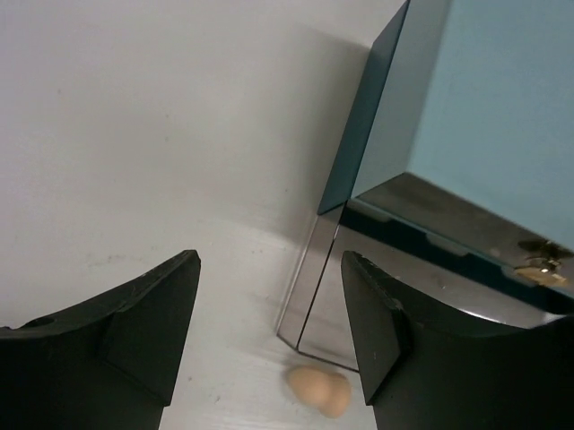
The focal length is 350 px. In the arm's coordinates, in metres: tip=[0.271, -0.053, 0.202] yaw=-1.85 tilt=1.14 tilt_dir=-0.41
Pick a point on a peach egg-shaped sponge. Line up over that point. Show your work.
Peach egg-shaped sponge: at (320, 390)
Spot straight below the gripper: (227, 282)
Offset right in the image ≈ 0.082 m
Offset up in the image ≈ -0.095 m
Image right, in the arm's axes = (cos(yaw), sin(yaw)) = (cos(-1.85), sin(-1.85)) = (-0.276, -0.961)
Image up, in the arm's axes = (-sin(yaw), cos(yaw)) = (0.961, -0.276)
Move = offset right × image right + offset up × image up = 0.082 × (-0.276, -0.961) + (-0.095) × (0.961, -0.276) = (-0.114, -0.053) m
Goal = tip + move = (0.271, -0.053) + (-0.114, -0.053) = (0.157, -0.106) m
Distance to move = √((-0.114)² + (-0.053)²) = 0.126 m
Already lined up (within 0.02 m)? 0.126 ≥ 0.02, so no
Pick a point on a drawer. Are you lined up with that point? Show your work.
Drawer: at (309, 287)
Spot straight below the gripper: (227, 282)
Offset right in the image ≈ 0.082 m
Offset up in the image ≈ -0.003 m
Image right, in the arm's axes = (cos(yaw), sin(yaw)) = (cos(-1.85), sin(-1.85)) = (-0.276, -0.961)
Image up, in the arm's axes = (-sin(yaw), cos(yaw)) = (0.961, -0.276)
Move = offset right × image right + offset up × image up = 0.082 × (-0.276, -0.961) + (-0.003) × (0.961, -0.276) = (-0.026, -0.078) m
Goal = tip + move = (0.271, -0.053) + (-0.026, -0.078) = (0.245, -0.131) m
Distance to move = √((-0.026)² + (-0.078)²) = 0.082 m
Lined up (within 0.02 m)? 0.082 ≥ 0.02, so no
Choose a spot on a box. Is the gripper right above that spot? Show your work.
Box: at (484, 98)
Spot straight below the gripper: (227, 282)
Offset right in the image ≈ 0.159 m
Offset up in the image ≈ 0.123 m
Image right, in the arm's axes = (cos(yaw), sin(yaw)) = (cos(-1.85), sin(-1.85)) = (-0.276, -0.961)
Image up, in the arm's axes = (-sin(yaw), cos(yaw)) = (0.961, -0.276)
Move = offset right × image right + offset up × image up = 0.159 × (-0.276, -0.961) + 0.123 × (0.961, -0.276) = (0.074, -0.187) m
Goal = tip + move = (0.271, -0.053) + (0.074, -0.187) = (0.345, -0.240) m
Distance to move = √(0.074² + (-0.187)²) = 0.201 m
Lined up (within 0.02 m)? 0.201 ≥ 0.02, so no
